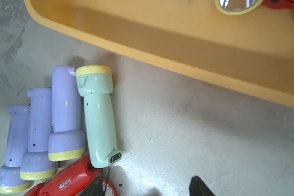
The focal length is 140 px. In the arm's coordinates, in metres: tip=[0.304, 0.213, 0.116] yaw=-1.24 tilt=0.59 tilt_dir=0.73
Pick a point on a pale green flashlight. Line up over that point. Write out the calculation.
Pale green flashlight: at (98, 114)
Spot straight below the gripper: (167, 151)
Gap right in the image ~ -0.084 m
Gap up in the image ~ 0.045 m
Image right, in the arm's axes = (cos(yaw), sin(yaw)) = (cos(-1.24), sin(-1.24)) = (0.325, -0.946)
Image up, in the arm's axes = (-sin(yaw), cos(yaw)) = (0.946, 0.325)
Move = gap right * image right + gap up * image up = -0.084 * (0.325, -0.946) + 0.045 * (0.946, 0.325) = (0.015, 0.094) m
Goal = tip + move = (0.304, 0.213) + (0.015, 0.094) = (0.319, 0.307) m
Distance to move = sqrt(0.015**2 + 0.094**2) = 0.095 m
Lined up already (within 0.02 m)? 0.095 >= 0.02, so no
